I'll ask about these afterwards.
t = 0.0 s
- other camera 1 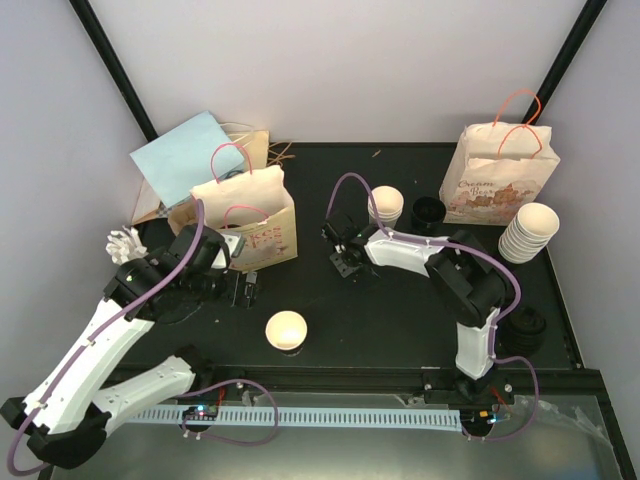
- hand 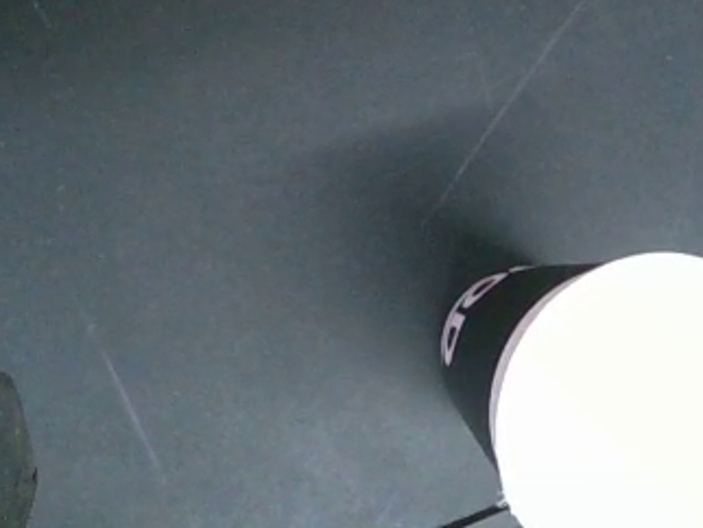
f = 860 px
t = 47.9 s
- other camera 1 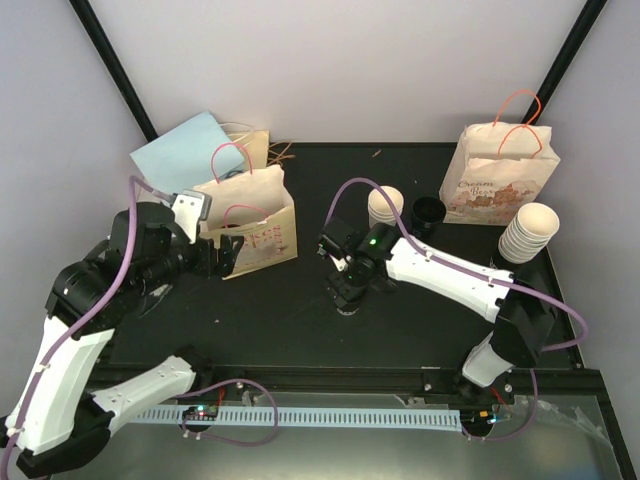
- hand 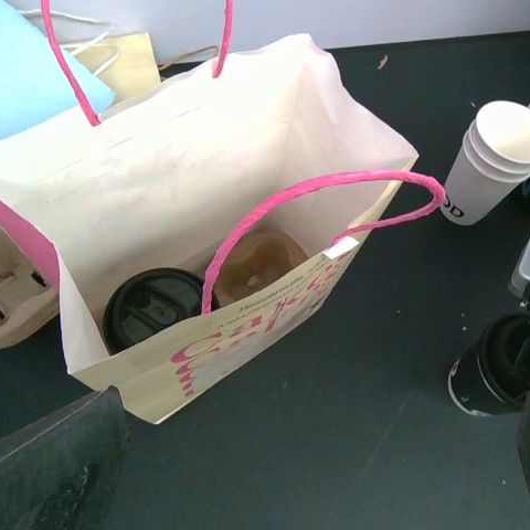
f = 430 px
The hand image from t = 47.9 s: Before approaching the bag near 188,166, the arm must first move 100mm left and 3mm up.
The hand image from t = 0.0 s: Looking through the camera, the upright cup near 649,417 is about 223mm away.
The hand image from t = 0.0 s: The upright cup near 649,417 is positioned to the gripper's right.
